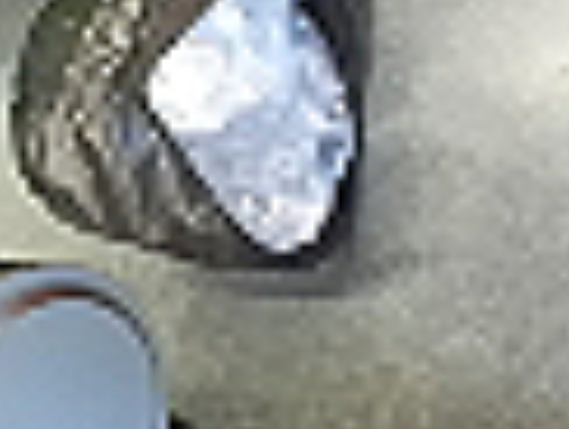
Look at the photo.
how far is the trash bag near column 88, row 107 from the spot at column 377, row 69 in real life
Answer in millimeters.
roughly 254 mm
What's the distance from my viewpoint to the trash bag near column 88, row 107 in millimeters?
roughly 708 mm
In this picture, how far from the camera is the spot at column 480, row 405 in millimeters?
roughly 670 mm
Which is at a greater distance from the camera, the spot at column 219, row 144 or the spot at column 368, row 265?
the spot at column 368, row 265
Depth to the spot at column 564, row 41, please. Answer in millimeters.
roughly 642 mm
